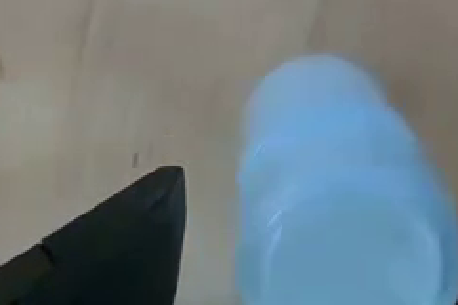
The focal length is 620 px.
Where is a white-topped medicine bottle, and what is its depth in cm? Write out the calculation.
Pixel: (346, 227)
Edges: (239, 211), (455, 211)
Size in the image = 455 - 239 = 216 px
Physical size ≈ 3.0 cm
Depth = focal length * physical size / size in the image = 620 * 3.0 / 216 = 8.6 cm
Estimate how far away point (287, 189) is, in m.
0.083
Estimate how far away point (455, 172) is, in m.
0.148
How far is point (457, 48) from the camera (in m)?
0.140
